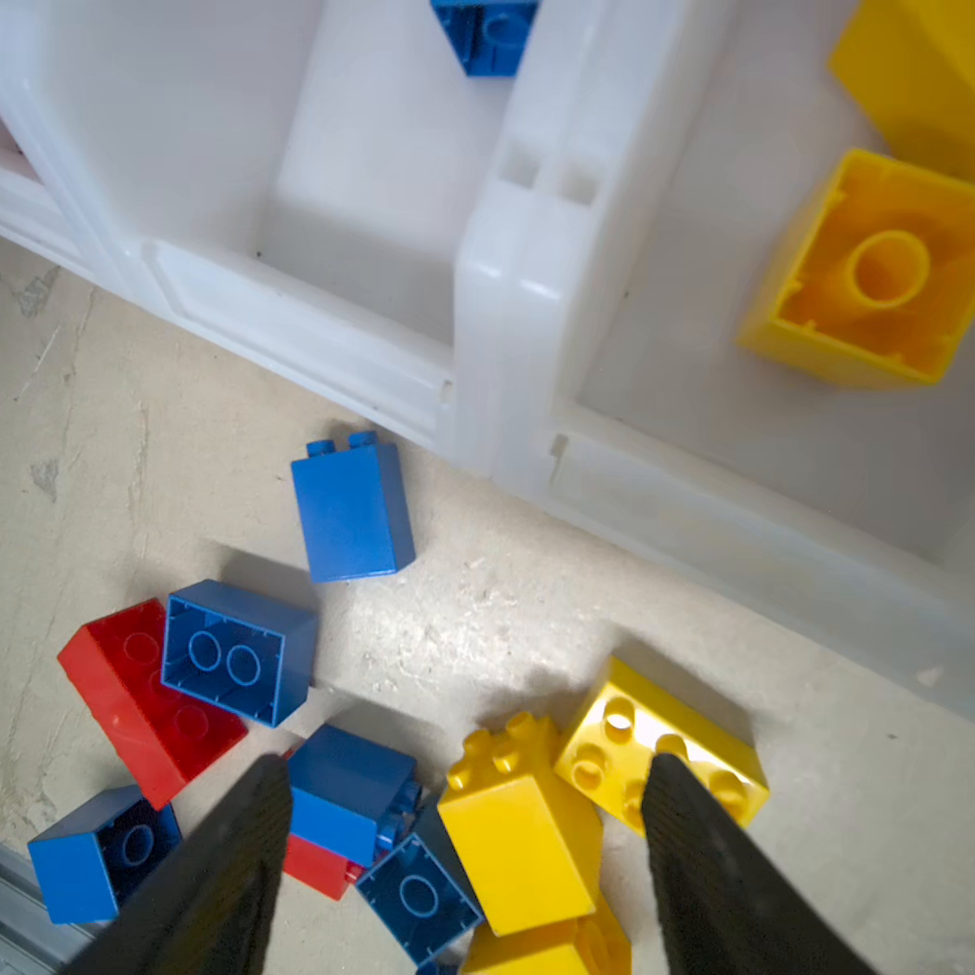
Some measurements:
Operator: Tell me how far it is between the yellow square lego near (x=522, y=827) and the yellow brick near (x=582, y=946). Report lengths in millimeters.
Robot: 39 mm
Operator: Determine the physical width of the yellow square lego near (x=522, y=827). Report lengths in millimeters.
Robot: 39 mm
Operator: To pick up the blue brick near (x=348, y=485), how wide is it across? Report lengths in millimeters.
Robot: 34 mm
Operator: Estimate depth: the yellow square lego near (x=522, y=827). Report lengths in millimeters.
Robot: 150 mm
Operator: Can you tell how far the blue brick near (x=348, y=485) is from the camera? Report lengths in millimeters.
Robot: 173 mm
